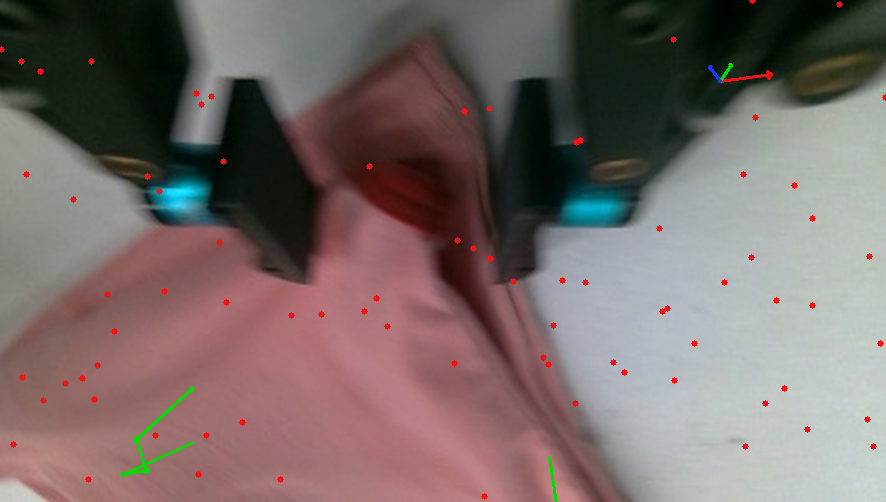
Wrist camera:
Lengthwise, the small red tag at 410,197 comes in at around 22 mm.
